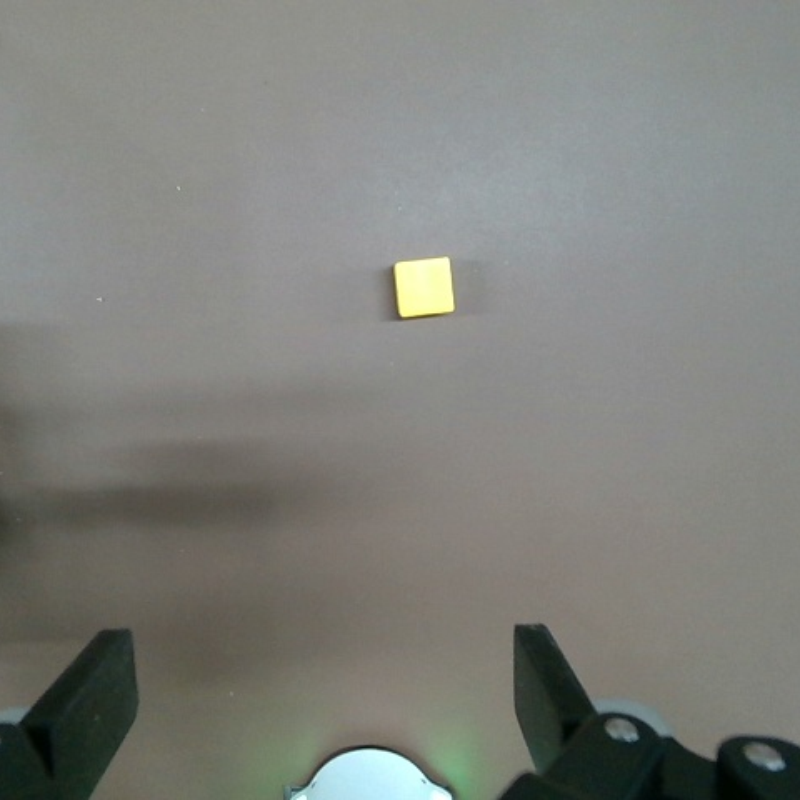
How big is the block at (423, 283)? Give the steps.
Actual size ≈ 5.2 cm
Opposite edges: (421, 258), (426, 315)
Apparent size = √((426 - 421)² + (315 - 258)²) = 57 px
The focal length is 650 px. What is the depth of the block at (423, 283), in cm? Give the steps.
Depth = focal length · actual size / apparent size = 650 · 5.2 / 57 = 59.3 cm
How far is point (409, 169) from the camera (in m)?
0.62
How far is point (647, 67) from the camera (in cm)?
59.5
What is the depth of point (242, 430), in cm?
66.9
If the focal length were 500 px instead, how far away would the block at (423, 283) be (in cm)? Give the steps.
Depth = focal length · actual size / apparent size = 500 · 5.2 / 57 = 45.6 cm
